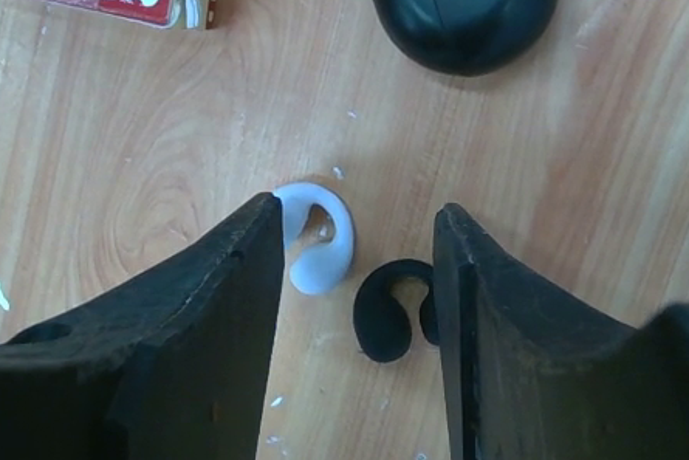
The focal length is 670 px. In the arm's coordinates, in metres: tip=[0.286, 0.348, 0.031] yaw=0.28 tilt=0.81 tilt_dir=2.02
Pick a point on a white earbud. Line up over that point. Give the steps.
White earbud: at (322, 262)
Where the gripper would land: (369, 202)
Error right in the image ≈ -0.011 m
Error up in the image ≈ -0.013 m
Image right, in the arm's axes = (cos(yaw), sin(yaw)) = (cos(0.28), sin(0.28)) = (0.961, 0.276)
Image up, in the arm's axes = (-sin(yaw), cos(yaw)) = (-0.276, 0.961)
Move = error right * image right + error up * image up = -0.011 * (0.961, 0.276) + (-0.013) * (-0.276, 0.961) = (-0.007, -0.016) m
Goal = tip + move = (0.286, 0.348) + (-0.007, -0.016) = (0.279, 0.332) m
Distance to move = sqrt((-0.007)^2 + (-0.016)^2) = 0.017 m
Lined up to begin with (within 0.02 m)? 0.017 < 0.02, so yes
